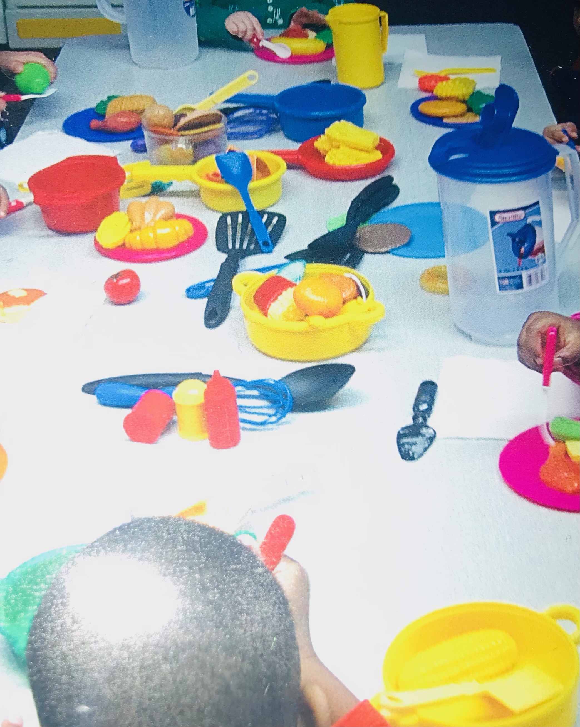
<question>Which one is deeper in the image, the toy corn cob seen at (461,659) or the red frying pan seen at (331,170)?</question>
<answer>red frying pan</answer>
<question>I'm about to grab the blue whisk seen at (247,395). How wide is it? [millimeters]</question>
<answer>59</answer>
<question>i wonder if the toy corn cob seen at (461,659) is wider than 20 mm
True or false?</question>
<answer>True</answer>
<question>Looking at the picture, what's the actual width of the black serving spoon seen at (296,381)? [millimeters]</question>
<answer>58</answer>
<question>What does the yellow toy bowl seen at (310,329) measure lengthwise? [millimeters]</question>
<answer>137</answer>
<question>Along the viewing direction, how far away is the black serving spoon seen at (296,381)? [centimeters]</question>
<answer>126.7</answer>
